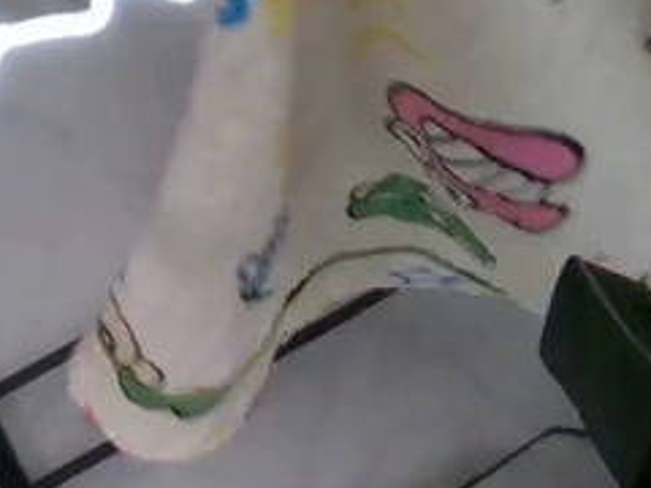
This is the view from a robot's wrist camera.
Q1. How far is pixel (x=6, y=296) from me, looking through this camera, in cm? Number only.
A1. 117.5

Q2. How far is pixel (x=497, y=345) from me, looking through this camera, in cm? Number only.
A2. 119.9

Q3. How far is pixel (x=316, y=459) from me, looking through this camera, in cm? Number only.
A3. 110.5

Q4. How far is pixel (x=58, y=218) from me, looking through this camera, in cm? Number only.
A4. 123.6

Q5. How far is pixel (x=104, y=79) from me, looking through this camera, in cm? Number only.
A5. 134.0

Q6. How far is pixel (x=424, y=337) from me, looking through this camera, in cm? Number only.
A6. 119.6

